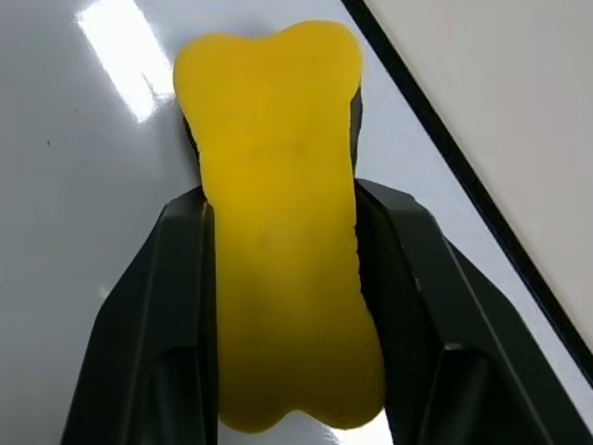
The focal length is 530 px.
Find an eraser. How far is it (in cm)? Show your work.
Position in the image: (281, 221)
Endpoints: (266, 36), (291, 412)
Span in the image = sqrt((291 - 266)**2 + (412 - 36)**2) = 377 px
Physical span ~ 6.4 cm
Distance from the camera = focal length * physical span / span in the image = 530 * 6.4 / 377 = 9.0 cm
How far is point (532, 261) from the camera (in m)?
0.112
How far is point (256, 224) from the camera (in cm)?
8.6
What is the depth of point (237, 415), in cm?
8.1
